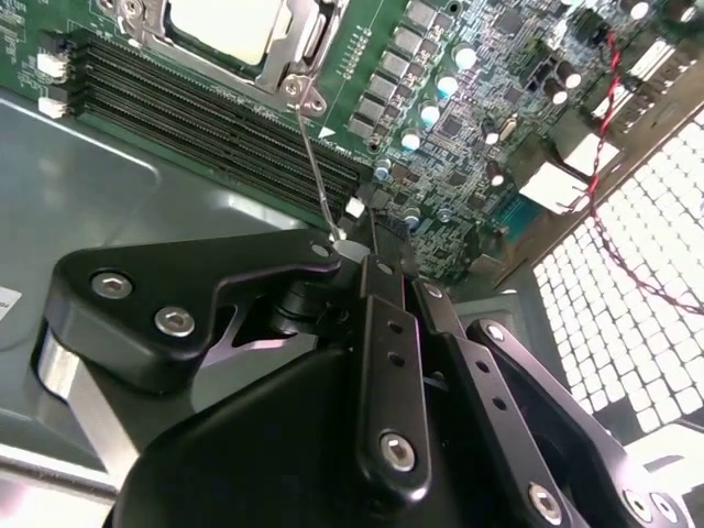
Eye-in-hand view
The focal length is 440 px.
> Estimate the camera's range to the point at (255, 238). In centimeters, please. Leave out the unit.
10.5
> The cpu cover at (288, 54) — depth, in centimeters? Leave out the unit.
17.6
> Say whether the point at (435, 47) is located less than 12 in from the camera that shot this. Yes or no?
yes
